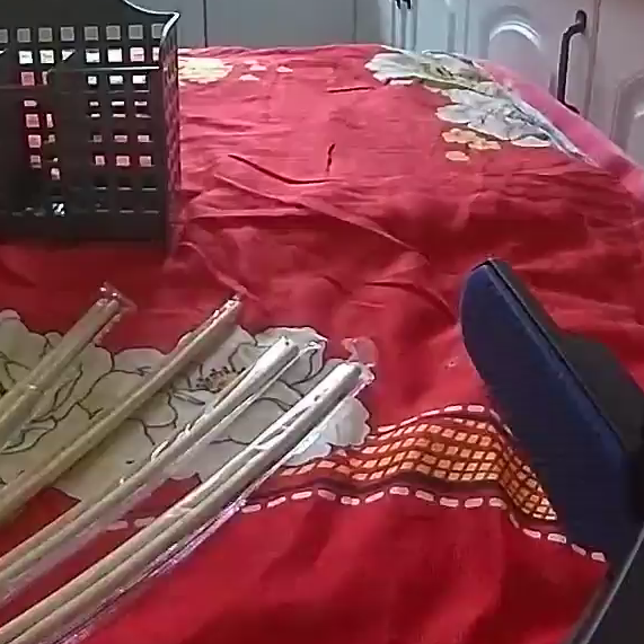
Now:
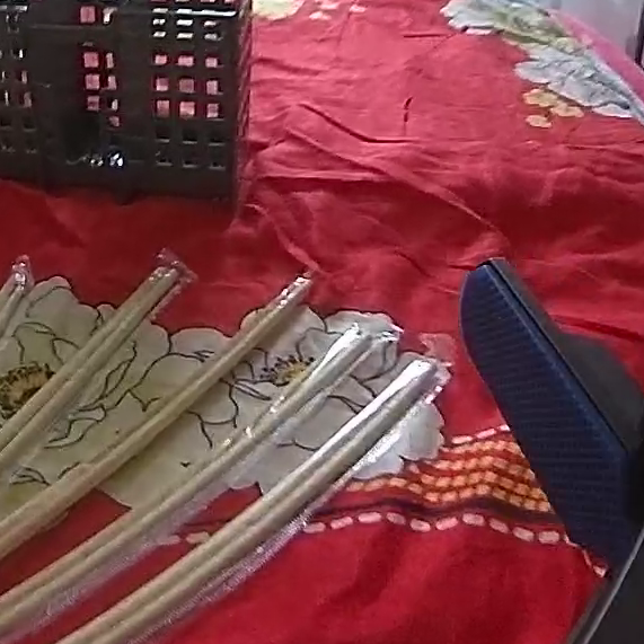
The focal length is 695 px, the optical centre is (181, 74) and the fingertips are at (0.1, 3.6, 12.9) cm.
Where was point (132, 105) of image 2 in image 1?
[71, 158]
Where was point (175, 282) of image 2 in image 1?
[116, 311]
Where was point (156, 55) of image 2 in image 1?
[91, 112]
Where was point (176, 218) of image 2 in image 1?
[115, 257]
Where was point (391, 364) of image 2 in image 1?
[318, 369]
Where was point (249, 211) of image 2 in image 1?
[183, 248]
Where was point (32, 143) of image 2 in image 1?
out of view
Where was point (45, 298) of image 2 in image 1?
out of view
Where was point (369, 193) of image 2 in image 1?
[295, 226]
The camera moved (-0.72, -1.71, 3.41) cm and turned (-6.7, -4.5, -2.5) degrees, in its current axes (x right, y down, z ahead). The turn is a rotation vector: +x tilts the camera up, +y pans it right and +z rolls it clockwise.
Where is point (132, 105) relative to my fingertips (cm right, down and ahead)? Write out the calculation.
Same point in image 1: (71, 158)
Lens distortion: small
With the camera's turn undone = (71, 158) rotated by (6.7, 4.5, 2.5) degrees = (125, 72)
Shift in y = 72 − 105 = -33 px
Pixels from centre = 72 − 74 = -2 px
Depth = (focal length × move down − pixels from centre × move ahead) ÷ shift = (695 × (-1.71) − (-2) × 3.41) ÷ (-33) = (-1188.45 − (-6.82)) ÷ (-33) = -1181.63 ÷ (-33) = 35.8 cm
Right of the camera = (x − centre x) × depth ÷ focal length = (132 − 181) × 35.8 ÷ 695 = -2.5 cm
Down from the camera = (y − centre y) × depth ÷ focal length = (105 − 74) × 35.8 ÷ 695 = 1.6 cm
Offset = (right, down, depth) − fingertips = (-2.5, 1.6, 35.8) − (0.1, 3.6, 12.9) = (-2.6, -2.0, 22.9) cm
Would closing now pinch that exact spot? no
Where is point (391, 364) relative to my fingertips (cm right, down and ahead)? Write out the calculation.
Same point in image 1: (318, 369)
Lens distortion: significant, but it mostly cancels in the depth
With the camera's turn undone = (318, 369) rotated by (6.7, 4.5, 2.5) degrees = (358, 288)
Shift in y = 288 − 364 = -76 px
Pixels from centre = 288 − 74 = 214 px
Depth = (focal length × move down − pixels from centre × move ahead) ÷ shift = (695 × (-1.71) − 214 × 3.41) ÷ (-76) = (-1188.45 − 729.74) ÷ (-76) = -1918.19 ÷ (-76) = 25.2 cm
Right of the camera ≈ 8.5 cm
Down from the camera ≈ 11.7 cm
Offset = (right, down, depth) − fingertips = (8.5, 11.7, 25.2) − (0.1, 3.6, 12.9) = (8.4, 8.1, 12.3) cm
Would closing now pinch that exact spot? no
